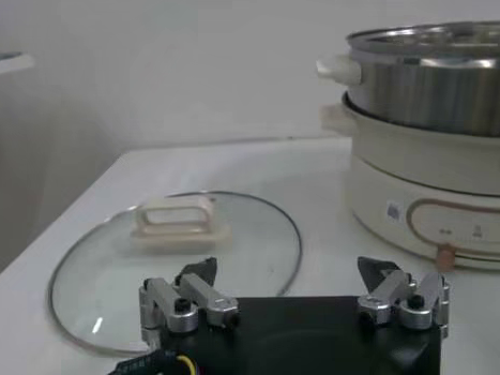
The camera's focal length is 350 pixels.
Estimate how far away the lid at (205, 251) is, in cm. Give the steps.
Physical size ~ 28.3 cm
Opposite edges: (53, 315), (289, 216)
Apparent size = sqrt((289 - 53)**2 + (315 - 216)**2) = 256 px
Depth = focal length * physical size / apparent size = 350 * 28.3 / 256 = 38.7 cm
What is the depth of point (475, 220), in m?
0.32
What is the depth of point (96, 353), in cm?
29.9
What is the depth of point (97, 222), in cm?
49.5
